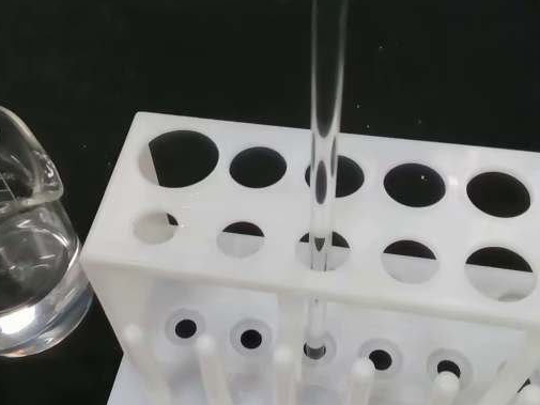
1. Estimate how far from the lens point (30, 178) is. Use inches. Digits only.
11
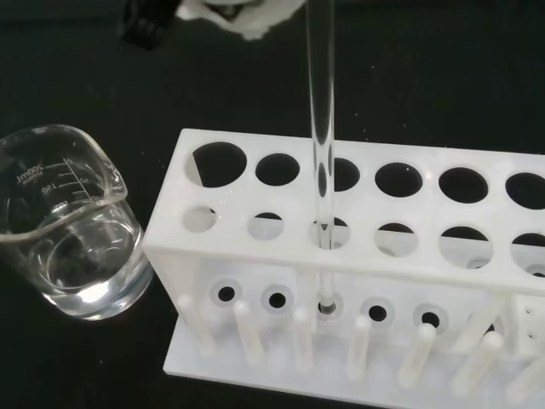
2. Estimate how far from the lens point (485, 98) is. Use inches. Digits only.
15
